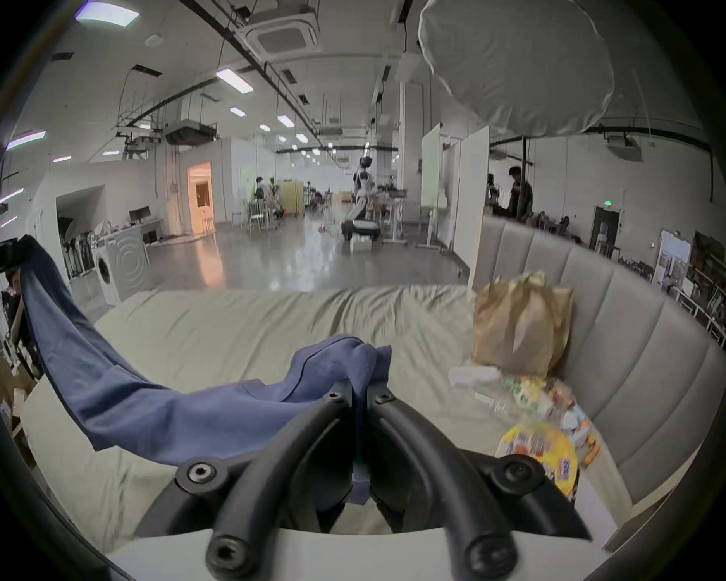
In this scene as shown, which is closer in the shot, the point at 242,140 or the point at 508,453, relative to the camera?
the point at 508,453

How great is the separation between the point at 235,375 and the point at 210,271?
9.723ft

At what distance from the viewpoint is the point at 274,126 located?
5.532m

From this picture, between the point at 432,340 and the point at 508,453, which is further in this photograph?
the point at 432,340

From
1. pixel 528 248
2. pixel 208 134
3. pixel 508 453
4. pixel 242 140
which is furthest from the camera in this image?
pixel 242 140

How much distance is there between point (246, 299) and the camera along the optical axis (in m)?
0.864

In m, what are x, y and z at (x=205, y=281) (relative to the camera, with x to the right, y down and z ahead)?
(-2.056, -0.117, 2.392)

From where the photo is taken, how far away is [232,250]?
12.033 ft

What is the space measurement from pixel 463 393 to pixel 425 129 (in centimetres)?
613.3

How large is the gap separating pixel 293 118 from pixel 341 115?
1.535 m

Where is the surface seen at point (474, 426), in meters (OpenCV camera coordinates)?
(0.238, 0.288, 0.371)

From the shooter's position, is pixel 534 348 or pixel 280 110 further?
pixel 280 110

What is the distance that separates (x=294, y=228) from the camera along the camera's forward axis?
5242mm

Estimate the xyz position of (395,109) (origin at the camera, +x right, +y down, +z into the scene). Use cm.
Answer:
(97.6, -536.4, 502.2)

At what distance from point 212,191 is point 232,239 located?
8.903 ft

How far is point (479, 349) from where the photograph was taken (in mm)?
542

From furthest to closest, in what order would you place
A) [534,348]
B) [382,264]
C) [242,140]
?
[242,140]
[382,264]
[534,348]

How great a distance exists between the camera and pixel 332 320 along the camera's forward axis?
0.743 meters

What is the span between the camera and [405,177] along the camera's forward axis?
5.021m

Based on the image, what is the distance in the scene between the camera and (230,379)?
0.469 meters

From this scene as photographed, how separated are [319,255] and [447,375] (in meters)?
2.925

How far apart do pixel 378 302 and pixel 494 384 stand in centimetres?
52.2

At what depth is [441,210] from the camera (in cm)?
367.9
